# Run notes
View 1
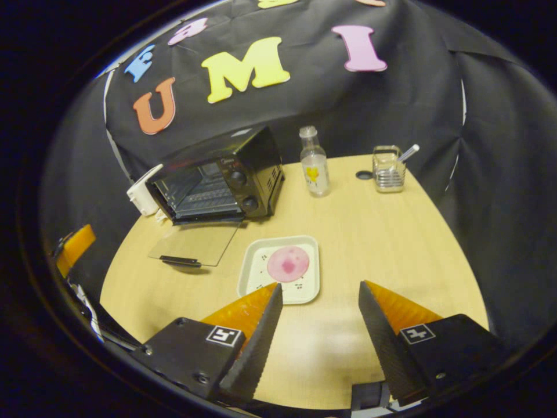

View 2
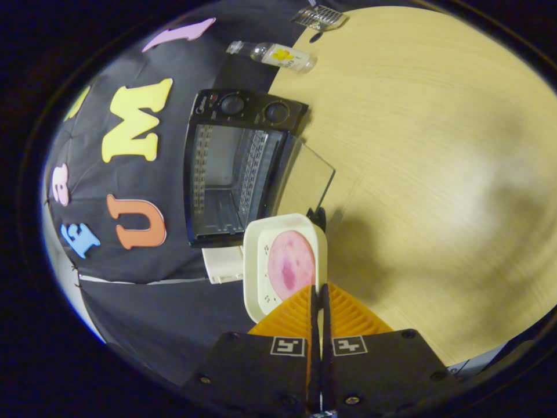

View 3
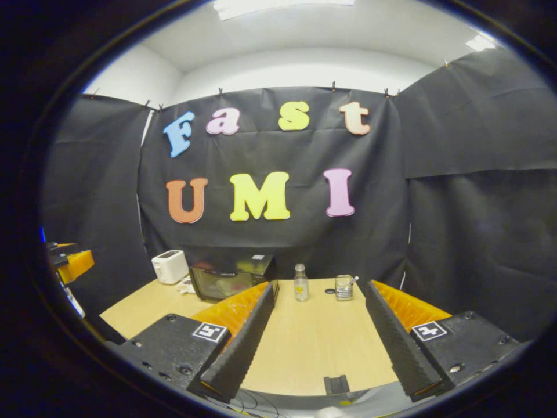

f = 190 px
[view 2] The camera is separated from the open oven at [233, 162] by 52.7cm.
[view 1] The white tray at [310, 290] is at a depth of 26.7cm.
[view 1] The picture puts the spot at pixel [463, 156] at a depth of 47.7cm.
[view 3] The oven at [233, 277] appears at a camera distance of 65.8cm.
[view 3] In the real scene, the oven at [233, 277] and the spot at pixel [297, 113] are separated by 113.4cm, point to point.
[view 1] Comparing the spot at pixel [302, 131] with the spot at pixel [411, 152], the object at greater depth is the spot at pixel [302, 131].
